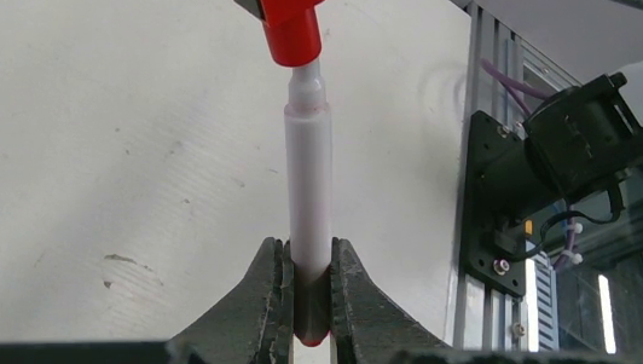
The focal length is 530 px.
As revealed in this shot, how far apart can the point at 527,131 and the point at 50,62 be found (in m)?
0.36

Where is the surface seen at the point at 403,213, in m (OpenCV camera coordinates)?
(0.066, 0.026, 0.429)

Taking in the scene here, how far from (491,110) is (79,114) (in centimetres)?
42.4

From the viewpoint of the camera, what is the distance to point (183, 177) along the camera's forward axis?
1.103 feet

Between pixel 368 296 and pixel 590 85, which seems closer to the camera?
pixel 368 296

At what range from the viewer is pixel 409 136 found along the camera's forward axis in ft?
1.57

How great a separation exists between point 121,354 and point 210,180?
31.8cm

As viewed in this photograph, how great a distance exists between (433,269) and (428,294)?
0.078 ft

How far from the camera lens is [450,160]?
496mm

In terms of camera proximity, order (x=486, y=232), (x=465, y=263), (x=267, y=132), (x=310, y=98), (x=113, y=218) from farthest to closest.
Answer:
(x=486, y=232) → (x=465, y=263) → (x=267, y=132) → (x=113, y=218) → (x=310, y=98)

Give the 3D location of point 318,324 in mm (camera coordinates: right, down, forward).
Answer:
(-1, 33, 121)

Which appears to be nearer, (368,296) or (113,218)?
(368,296)

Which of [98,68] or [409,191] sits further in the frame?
[409,191]

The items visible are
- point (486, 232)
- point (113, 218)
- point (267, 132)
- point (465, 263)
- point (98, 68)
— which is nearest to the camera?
point (113, 218)

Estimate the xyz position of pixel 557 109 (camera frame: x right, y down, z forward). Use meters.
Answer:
(0.187, -0.057, 0.413)

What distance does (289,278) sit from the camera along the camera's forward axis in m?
0.11

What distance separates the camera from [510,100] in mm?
610

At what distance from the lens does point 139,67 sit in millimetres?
358

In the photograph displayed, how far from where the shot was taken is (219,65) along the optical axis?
0.40m

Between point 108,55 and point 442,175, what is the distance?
295mm

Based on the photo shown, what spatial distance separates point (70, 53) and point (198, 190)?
119mm

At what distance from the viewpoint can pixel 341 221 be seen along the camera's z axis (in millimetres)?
389

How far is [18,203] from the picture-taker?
0.28 m
